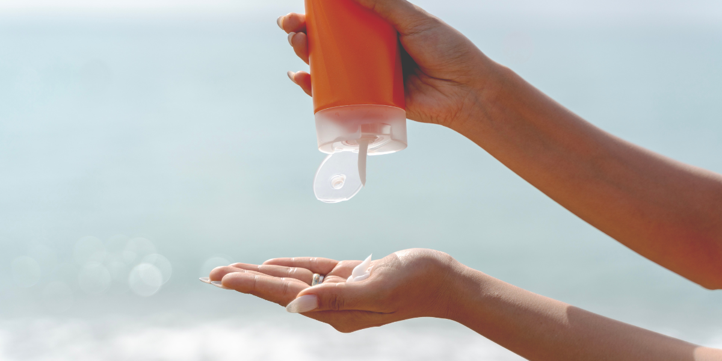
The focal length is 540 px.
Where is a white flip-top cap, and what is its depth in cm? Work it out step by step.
Position in the image: (352, 143)
Edge pixels: (315, 195), (386, 105)
Span in pixels = √((386 - 315)² + (195 - 105)²) = 115 px
True span ≈ 7.6 cm
Distance from the camera = focal length × true span / span in pixels = 540 × 7.6 / 115 = 35.7 cm
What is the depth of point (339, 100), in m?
0.344
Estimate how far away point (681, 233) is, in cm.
39.0
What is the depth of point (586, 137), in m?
0.401
